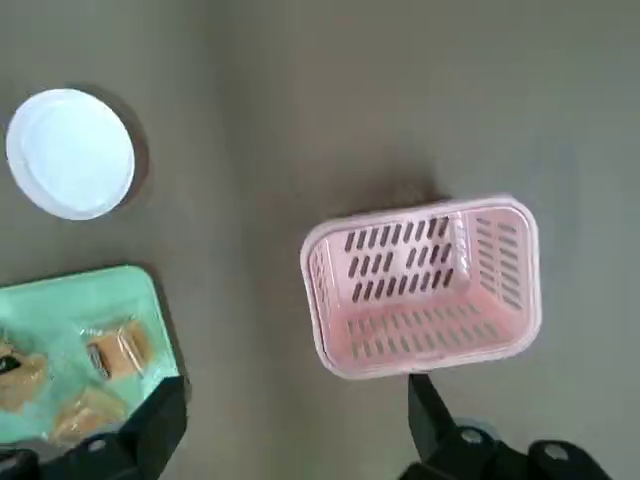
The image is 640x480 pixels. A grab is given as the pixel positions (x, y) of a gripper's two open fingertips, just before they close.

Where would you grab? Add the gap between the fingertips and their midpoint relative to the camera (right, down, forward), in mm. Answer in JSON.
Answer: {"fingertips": [[391, 196], [396, 230]], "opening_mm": 42, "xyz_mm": [88, -34, 472]}

